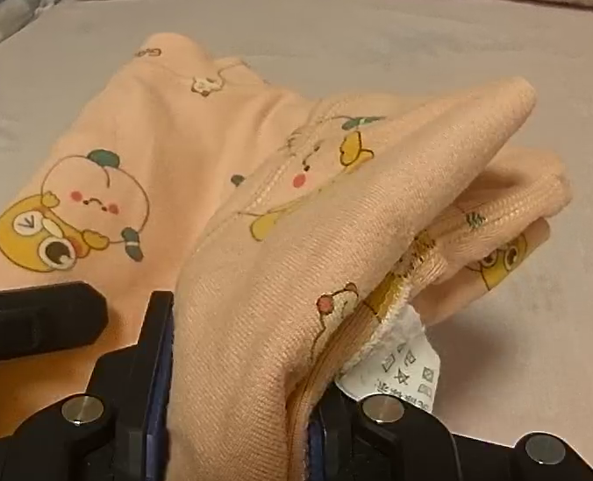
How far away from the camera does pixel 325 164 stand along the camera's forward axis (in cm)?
12.5

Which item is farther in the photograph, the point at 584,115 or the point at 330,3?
the point at 330,3

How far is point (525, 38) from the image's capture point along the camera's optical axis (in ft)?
1.414

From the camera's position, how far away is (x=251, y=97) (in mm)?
190

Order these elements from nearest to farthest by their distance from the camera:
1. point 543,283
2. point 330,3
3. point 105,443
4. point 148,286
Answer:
point 105,443 < point 148,286 < point 543,283 < point 330,3

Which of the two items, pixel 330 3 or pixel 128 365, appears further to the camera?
pixel 330 3

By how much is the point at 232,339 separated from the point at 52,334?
63 mm

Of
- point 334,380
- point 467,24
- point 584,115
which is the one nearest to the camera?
point 334,380

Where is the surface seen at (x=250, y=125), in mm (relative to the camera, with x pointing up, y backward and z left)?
(40, -182, 16)

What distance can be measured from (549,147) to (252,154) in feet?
0.818

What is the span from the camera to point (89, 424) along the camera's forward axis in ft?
0.243

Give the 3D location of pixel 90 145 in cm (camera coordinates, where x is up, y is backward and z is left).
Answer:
(3.0, -16.1, 6.6)

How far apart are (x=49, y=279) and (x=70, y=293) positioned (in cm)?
1.2

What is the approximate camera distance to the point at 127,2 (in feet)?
2.205

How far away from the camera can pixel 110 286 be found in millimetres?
148

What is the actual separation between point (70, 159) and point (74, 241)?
2.8 centimetres

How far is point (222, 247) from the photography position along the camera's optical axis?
117 millimetres

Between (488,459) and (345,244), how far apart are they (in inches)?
1.76

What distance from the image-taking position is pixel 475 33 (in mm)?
451

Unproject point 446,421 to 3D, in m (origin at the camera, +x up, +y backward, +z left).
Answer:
(-0.082, -0.226, -0.068)

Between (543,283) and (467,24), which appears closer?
(543,283)

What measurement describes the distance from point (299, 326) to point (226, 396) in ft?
0.054

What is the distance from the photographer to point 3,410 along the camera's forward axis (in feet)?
0.410
